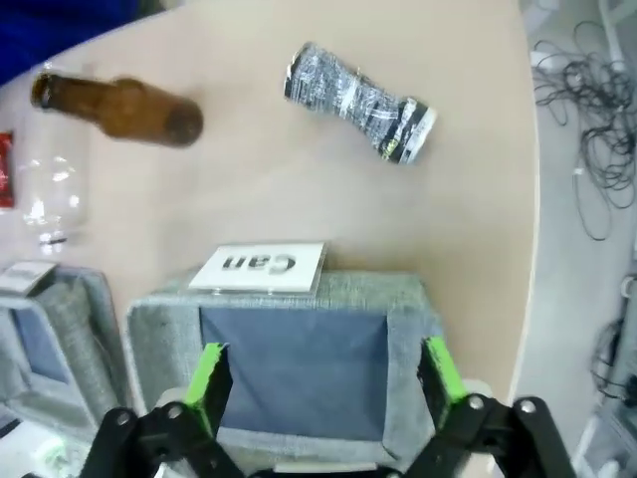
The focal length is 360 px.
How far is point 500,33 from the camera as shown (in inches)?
10.98

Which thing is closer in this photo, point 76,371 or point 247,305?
point 247,305

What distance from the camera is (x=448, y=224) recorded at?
12.56 inches

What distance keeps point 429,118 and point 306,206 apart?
0.141 meters

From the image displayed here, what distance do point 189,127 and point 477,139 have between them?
273 mm

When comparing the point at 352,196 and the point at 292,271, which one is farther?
the point at 352,196

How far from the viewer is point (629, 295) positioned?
991mm

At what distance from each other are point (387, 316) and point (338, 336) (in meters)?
0.053

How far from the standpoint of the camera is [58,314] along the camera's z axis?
12.32 inches

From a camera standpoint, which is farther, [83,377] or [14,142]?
[14,142]

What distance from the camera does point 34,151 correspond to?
1.292 ft

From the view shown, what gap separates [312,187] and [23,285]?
39.0cm

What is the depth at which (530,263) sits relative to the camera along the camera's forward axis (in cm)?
30.9

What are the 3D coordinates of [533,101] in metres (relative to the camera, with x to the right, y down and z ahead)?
(0.207, -0.139, 0.285)

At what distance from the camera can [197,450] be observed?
79mm

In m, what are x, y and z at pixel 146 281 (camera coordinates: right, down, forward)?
(-0.200, 0.041, 0.386)

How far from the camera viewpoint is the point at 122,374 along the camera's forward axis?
416 millimetres

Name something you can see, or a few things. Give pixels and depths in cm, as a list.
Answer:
- black-and-silver can [358,100]: 27.7 cm
